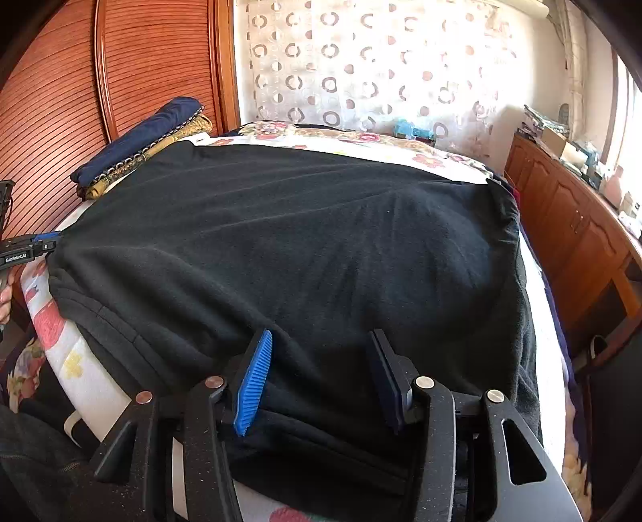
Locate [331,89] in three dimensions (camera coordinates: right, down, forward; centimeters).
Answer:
(9.8, -143.8, 157.8)

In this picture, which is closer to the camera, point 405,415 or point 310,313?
point 405,415

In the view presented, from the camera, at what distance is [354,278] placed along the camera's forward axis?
142 millimetres

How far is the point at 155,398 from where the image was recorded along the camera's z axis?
0.062m

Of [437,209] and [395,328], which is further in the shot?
[437,209]

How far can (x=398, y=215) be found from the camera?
0.178 meters

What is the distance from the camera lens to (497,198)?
182 mm

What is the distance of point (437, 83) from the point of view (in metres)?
1.278

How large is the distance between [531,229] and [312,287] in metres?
1.627

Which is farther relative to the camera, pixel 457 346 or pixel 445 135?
pixel 445 135

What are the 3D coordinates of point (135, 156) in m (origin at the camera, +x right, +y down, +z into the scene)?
(-0.340, -0.214, 0.331)

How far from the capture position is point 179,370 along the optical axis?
0.362 feet

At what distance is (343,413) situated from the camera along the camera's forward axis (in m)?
0.098

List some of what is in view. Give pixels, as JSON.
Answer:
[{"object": "wooden cabinet", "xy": [570, 225]}, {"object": "wooden slatted wardrobe", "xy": [72, 92]}]

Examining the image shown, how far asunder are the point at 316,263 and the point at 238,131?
1359 millimetres

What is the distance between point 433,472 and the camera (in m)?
0.039

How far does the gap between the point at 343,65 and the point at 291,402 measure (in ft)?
6.877

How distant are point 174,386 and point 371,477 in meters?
0.104
